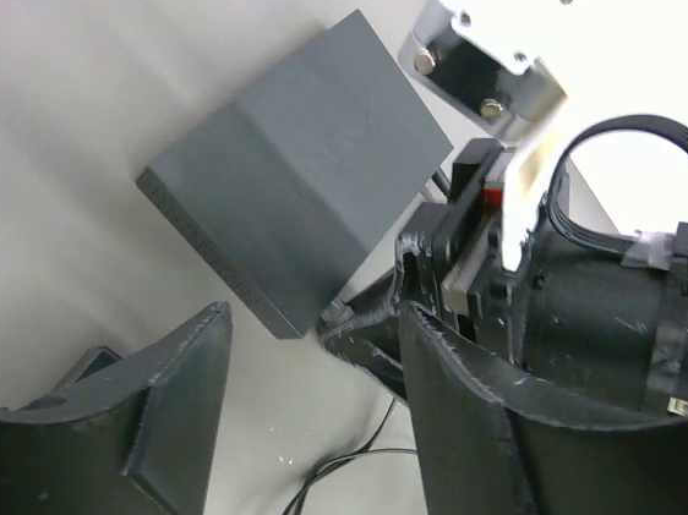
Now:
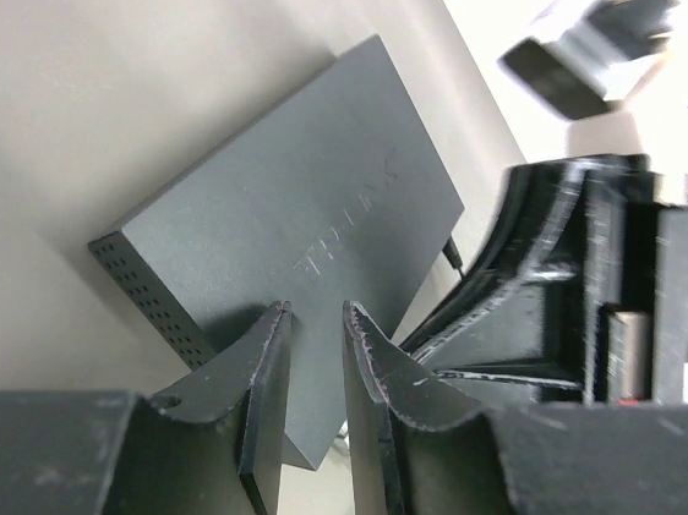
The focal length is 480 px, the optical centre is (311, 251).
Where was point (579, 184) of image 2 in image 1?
moved
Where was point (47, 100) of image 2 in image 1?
[129, 111]
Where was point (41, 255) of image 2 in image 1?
[122, 207]
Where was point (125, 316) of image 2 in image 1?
[174, 251]
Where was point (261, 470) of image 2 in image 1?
on the gripper
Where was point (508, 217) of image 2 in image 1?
moved
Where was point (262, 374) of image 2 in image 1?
on the gripper
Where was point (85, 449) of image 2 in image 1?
on the gripper
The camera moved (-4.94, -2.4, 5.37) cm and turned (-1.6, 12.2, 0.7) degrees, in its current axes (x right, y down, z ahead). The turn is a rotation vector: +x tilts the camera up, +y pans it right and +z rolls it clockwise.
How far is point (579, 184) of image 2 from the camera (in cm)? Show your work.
Same point in image 1: it moved, so can't triangulate
Depth by eye ≈ 15.2 cm
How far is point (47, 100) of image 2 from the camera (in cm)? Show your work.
Same point in image 1: (129, 111)
Lens distortion: small
With the camera's turn undone = (129, 111) rotated by (1.6, -12.2, -0.7) degrees = (-5, 82)
Parallax in x = -5 - 47 = -52 px
Pixels from centre = -5 - 311 = -316 px
Depth = (focal length * move right - pixels from centre * move ahead) / parallax = (480 * (-4.94) - (-316) * 5.37) / (-52) = (-2371.2 - (-1696.92)) / (-52) = -674.28 / (-52) = 13.0 cm
